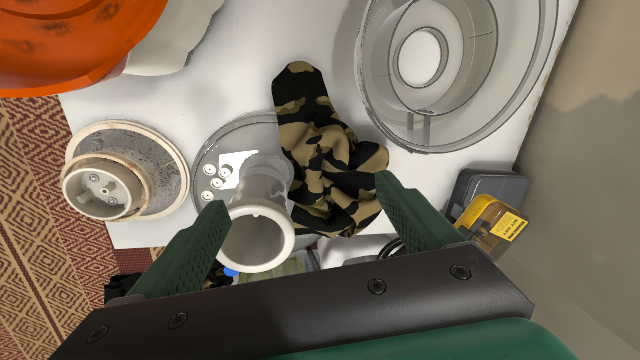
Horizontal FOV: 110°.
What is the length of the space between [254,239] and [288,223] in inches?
2.76

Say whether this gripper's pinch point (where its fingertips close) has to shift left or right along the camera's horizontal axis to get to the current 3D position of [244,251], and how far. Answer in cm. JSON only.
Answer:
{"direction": "left", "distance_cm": 6.5}

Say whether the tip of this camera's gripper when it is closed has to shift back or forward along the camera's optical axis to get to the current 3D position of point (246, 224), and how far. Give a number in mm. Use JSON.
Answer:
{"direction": "forward", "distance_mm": 118}

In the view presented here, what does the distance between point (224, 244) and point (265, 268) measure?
4.5 cm

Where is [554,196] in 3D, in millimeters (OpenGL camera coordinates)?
(327, -23, -315)

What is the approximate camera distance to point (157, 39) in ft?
0.550

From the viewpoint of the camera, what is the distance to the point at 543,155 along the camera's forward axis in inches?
12.88

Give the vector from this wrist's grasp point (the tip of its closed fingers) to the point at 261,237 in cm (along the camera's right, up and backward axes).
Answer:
(-5.4, -5.3, -10.5)

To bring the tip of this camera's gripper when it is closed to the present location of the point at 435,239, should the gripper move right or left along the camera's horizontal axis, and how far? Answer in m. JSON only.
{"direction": "right", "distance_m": 0.055}

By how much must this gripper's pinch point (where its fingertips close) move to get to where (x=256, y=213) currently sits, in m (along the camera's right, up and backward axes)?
(-0.042, -0.017, -0.044)

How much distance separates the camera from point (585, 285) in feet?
0.931

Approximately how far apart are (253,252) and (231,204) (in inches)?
2.54

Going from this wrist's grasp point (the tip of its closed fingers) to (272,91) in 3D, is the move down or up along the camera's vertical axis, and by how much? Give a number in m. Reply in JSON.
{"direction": "up", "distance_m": 0.109}

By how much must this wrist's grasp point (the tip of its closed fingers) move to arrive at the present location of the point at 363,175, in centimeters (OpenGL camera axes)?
(6.6, 1.8, -12.8)

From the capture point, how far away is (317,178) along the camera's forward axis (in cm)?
24.1

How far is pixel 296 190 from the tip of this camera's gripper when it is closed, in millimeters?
115

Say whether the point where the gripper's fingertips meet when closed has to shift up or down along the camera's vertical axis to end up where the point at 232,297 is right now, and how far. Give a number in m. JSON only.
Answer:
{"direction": "down", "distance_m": 0.019}

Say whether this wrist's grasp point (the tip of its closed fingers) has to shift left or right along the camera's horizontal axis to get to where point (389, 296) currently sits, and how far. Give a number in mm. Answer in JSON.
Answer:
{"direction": "right", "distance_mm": 29}

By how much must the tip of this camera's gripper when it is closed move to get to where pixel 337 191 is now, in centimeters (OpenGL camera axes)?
(3.4, -0.2, -11.9)

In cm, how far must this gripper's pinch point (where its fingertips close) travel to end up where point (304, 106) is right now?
13.4
